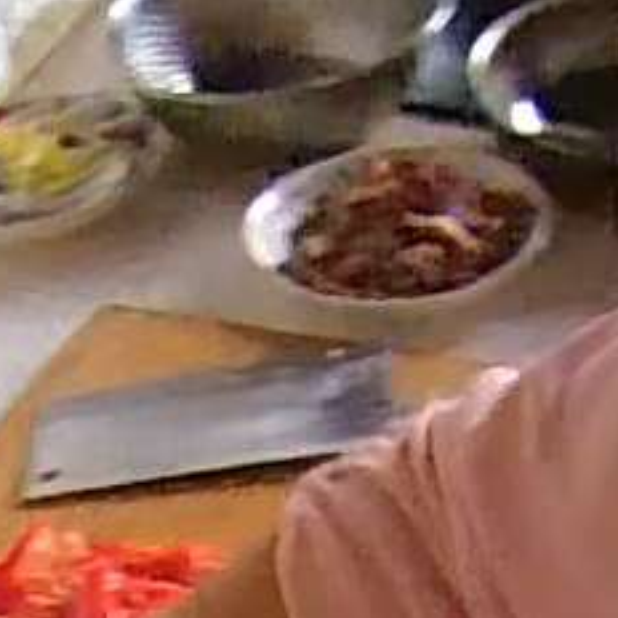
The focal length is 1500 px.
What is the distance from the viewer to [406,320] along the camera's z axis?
0.821 m

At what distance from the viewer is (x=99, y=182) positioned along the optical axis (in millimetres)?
957

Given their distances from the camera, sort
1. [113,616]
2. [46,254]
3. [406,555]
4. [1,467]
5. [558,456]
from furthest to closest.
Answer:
[46,254] > [1,467] > [113,616] > [406,555] > [558,456]

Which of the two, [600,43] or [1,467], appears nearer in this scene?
[1,467]

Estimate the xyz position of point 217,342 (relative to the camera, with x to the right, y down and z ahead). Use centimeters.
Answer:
(-5.0, 1.8, 81.8)

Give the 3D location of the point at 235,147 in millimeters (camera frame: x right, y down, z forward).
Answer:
(-50, -109, 1024)

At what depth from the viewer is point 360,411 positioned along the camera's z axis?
2.510 ft

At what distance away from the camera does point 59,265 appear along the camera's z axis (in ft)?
3.113

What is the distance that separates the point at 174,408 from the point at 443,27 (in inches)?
14.75

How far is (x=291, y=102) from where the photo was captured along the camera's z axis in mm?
1006

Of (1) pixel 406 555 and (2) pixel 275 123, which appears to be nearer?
(1) pixel 406 555

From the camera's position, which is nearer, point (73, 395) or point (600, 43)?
point (73, 395)

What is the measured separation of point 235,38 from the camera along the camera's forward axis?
1135 millimetres

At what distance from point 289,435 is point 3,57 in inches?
20.64

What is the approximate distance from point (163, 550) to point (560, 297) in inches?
11.82

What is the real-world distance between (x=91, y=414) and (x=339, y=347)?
0.136 m

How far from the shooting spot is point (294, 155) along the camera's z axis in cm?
105.1

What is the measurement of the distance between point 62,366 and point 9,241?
166mm

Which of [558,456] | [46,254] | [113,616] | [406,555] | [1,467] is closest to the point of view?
[558,456]

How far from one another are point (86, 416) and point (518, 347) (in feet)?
0.797

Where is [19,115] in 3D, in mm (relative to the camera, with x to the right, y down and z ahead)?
(-198, -132, 1036)

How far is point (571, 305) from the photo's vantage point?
86.1 cm

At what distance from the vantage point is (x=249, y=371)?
2.610 ft
